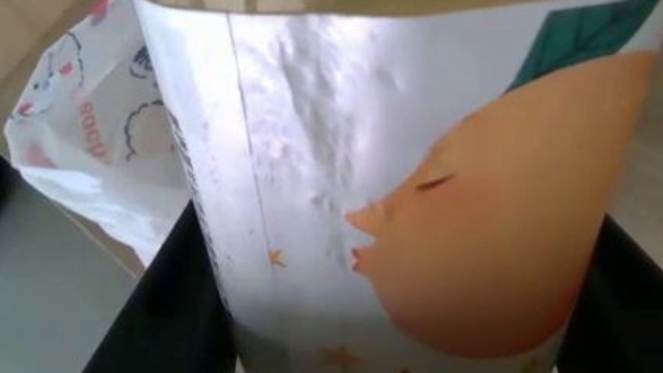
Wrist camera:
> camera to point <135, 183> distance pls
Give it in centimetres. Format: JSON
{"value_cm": 35.7}
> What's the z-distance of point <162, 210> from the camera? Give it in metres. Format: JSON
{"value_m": 0.323}
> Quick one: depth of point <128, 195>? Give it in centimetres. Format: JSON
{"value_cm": 32.3}
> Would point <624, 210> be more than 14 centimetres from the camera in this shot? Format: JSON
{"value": true}
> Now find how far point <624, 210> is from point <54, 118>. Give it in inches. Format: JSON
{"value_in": 15.2}
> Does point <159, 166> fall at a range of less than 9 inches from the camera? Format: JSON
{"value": false}
